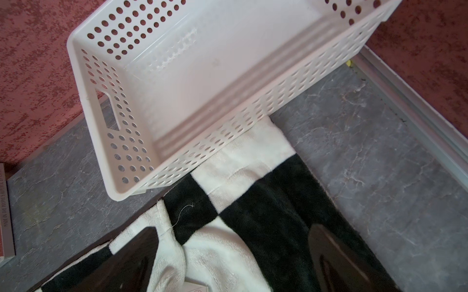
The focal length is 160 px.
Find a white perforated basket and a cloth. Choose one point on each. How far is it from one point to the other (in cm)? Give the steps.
White perforated basket: pixel (195, 67), depth ≈ 27.1 cm
Cloth: pixel (234, 218), depth ≈ 21.3 cm
Offset in the image plane ≈ 21.7 cm
Depth offset = 27.1 - 21.3 = 5.8 cm
Straight-line distance = sqrt(offset in the image plane^2 + depth offset^2) = sqrt(21.7^2 + 5.8^2) = 22.5 cm
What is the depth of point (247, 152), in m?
0.22
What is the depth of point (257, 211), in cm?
20.7
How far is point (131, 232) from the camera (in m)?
0.23
